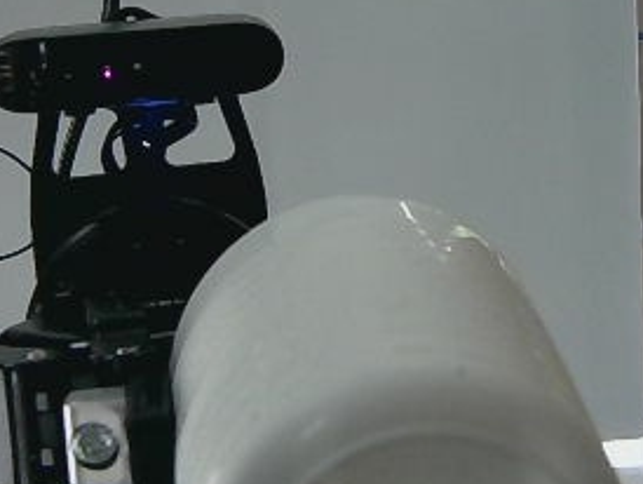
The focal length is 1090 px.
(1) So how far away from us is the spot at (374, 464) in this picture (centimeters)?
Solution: 14.8
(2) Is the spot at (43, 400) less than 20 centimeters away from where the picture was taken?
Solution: No.
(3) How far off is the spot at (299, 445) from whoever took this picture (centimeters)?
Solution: 14.7
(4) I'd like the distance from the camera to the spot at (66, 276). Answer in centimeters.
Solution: 31.9
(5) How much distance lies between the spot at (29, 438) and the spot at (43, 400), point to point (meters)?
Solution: 0.009
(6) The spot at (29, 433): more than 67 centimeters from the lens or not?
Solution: No.
